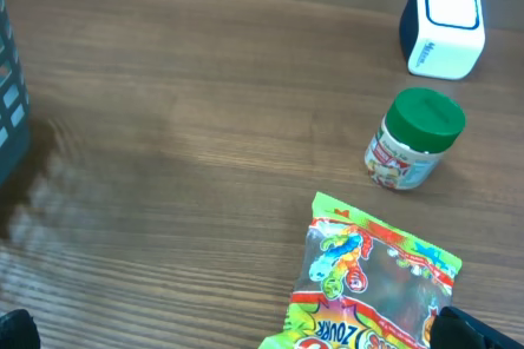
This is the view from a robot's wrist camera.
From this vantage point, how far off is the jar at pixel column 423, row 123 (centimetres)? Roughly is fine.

It's 34 cm away.

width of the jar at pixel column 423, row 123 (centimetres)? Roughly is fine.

The jar at pixel column 423, row 123: about 6 cm.

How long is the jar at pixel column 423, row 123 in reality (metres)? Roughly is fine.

Roughly 0.10 m at its longest.

